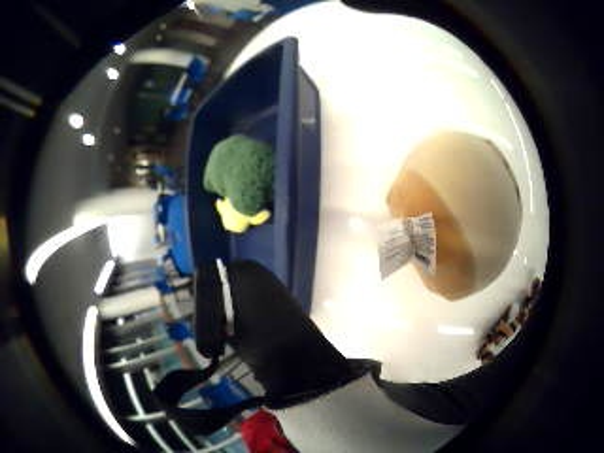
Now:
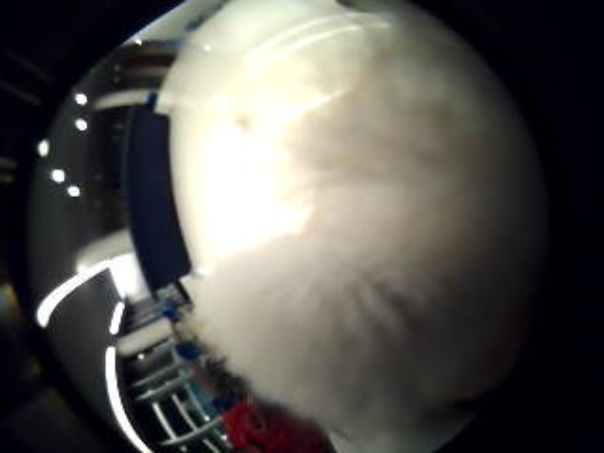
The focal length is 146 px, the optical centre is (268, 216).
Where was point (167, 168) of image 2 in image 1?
[319, 195]
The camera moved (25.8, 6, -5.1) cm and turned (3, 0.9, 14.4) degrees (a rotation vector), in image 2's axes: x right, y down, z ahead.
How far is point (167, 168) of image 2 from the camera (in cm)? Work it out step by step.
In image 1: (319, 195)
Lens distortion: too large to triangulate
Depth ~ 24.5 cm
